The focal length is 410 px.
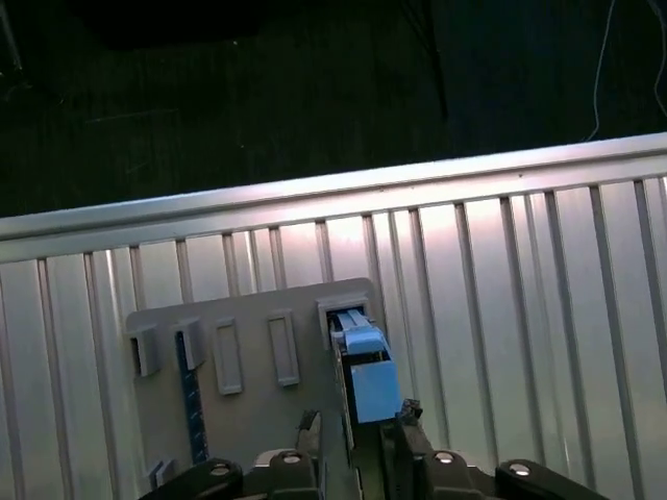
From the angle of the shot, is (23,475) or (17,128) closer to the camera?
(23,475)

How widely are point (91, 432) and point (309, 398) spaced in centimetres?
18.5

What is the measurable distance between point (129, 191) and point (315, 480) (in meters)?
1.20

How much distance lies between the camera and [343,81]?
3.802 ft

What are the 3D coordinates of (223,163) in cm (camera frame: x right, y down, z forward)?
(-30.1, -25.7, 114.5)

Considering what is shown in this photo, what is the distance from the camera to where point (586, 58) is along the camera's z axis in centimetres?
120.6

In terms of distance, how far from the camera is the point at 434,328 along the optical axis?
349 mm

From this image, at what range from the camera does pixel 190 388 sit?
0.32m

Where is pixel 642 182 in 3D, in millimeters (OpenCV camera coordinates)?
(271, -64, 356)

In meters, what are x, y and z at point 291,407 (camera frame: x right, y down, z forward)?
(-0.033, 0.124, 0.335)

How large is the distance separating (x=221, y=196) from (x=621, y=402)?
38.3 cm

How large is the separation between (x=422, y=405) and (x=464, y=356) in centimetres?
5.4

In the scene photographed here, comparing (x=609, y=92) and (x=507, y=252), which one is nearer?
(x=507, y=252)

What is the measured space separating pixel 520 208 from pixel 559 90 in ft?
3.54

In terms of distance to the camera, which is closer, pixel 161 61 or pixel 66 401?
pixel 66 401

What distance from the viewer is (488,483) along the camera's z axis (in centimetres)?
10.8

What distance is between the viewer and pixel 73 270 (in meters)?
0.34

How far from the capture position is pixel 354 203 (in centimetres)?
35.0

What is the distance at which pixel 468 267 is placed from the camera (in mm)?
353

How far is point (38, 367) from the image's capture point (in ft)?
1.12

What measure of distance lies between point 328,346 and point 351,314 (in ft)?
0.14
